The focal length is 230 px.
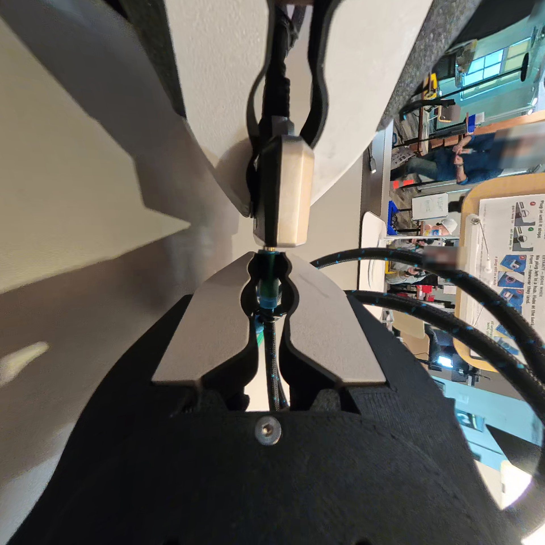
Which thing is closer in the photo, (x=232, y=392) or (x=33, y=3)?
(x=232, y=392)

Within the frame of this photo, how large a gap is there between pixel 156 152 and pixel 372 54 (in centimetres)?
12.6

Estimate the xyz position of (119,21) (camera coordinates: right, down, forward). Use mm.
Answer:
(-83, -136, 124)

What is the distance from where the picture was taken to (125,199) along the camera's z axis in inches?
5.14

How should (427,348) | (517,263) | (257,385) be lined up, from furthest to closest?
(427,348) → (517,263) → (257,385)

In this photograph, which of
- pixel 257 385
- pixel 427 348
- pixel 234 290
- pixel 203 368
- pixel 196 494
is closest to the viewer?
pixel 196 494

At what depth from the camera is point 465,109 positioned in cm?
473.8

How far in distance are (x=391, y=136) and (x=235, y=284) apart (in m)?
0.634

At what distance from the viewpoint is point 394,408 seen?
58mm

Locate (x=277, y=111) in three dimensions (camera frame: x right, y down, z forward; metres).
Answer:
(0.002, -0.075, 0.107)

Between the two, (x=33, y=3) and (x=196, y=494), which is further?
(x=33, y=3)

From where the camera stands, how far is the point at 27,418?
0.104m

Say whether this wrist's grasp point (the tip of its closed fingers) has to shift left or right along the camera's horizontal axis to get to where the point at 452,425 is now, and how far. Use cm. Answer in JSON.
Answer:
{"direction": "right", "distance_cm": 4.4}

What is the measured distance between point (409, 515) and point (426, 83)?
477.9 centimetres

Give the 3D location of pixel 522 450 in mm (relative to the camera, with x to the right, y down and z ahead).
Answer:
(454, 322, 415)

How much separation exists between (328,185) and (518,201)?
48.1cm

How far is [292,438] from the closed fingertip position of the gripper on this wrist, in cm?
10.6

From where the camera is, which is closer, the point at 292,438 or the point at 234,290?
the point at 292,438

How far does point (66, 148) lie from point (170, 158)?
5.3 centimetres

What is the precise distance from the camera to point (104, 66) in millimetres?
120

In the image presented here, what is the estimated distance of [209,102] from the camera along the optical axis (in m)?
0.076

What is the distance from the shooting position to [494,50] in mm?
4573

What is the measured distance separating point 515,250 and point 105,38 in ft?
1.874

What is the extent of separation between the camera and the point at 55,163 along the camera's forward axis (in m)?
0.108

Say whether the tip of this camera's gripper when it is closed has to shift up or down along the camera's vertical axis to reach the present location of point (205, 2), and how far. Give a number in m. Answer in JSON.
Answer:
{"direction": "up", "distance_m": 0.061}

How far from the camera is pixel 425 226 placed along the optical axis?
3605 mm

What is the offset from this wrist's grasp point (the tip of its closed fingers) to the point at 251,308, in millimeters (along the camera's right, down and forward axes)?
(-9, 25, -36)
